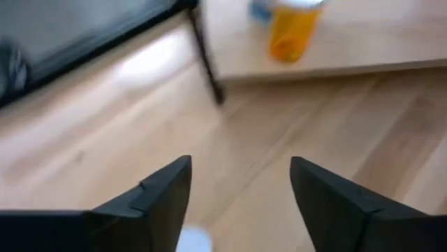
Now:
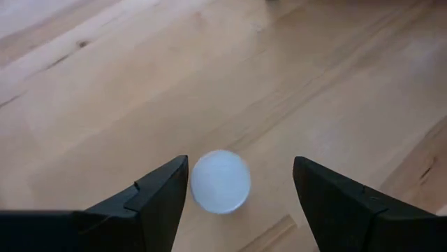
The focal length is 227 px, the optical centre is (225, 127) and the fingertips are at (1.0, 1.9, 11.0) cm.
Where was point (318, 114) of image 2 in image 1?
[268, 183]
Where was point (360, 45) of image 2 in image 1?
[289, 128]
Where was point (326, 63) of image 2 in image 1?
[267, 144]
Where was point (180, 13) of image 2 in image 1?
[155, 123]
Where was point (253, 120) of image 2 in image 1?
[220, 194]
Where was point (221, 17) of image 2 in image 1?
[186, 122]
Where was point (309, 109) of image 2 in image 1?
[260, 180]
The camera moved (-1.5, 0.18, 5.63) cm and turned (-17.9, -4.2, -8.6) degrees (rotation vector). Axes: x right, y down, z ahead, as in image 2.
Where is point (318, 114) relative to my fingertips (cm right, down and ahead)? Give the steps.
Match in image 1: (268, 183)
Lens distortion: small
With the camera's turn undone = (268, 183) rotated by (17.9, 4.2, 8.6) degrees = (280, 118)
Disparity in x = 280 - 318 = -38 px
Pixels from centre = 280 - 225 = 55 px
Depth = (focal length · move right - pixels from centre · move ahead) / disparity = (227 · (-1.5) - 55 · 5.63) / (-38) = (-340.5 - 309.65) / (-38) = -650.15 / (-38) = 17.1 cm
Right of the camera = (x - centre x) · depth / focal length = (318 - 225) · 17.1 / 227 = 7.0 cm
Down from the camera = (y - centre y) · depth / focal length = (114 - 127) · 17.1 / 227 = -1.0 cm
Offset = (right, down, depth) - fingertips = (7.0, -1.0, 17.1) - (1.0, 1.9, 11.0) = (6.0, -2.9, 6.1) cm
Between the fingers? no
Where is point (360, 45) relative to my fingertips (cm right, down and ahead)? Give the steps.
Match in image 1: (289, 128)
Lens distortion: small
With the camera's turn undone = (289, 128) rotated by (17.9, 4.2, 8.6) degrees = (315, 66)
Disparity in x = 315 - 360 = -45 px
Pixels from centre = 315 - 225 = 90 px
Depth = (focal length · move right - pixels from centre · move ahead) / disparity = (227 · (-1.5) - 90 · 5.63) / (-45) = (-340.5 - 506.7) / (-45) = -847.2 / (-45) = 18.8 cm
Right of the camera ≈ 11.4 cm
Down from the camera ≈ -6.9 cm
Offset = (right, down, depth) - fingertips = (11.4, -6.9, 18.8) - (1.0, 1.9, 11.0) = (10.4, -8.8, 7.8) cm
Between the fingers? no
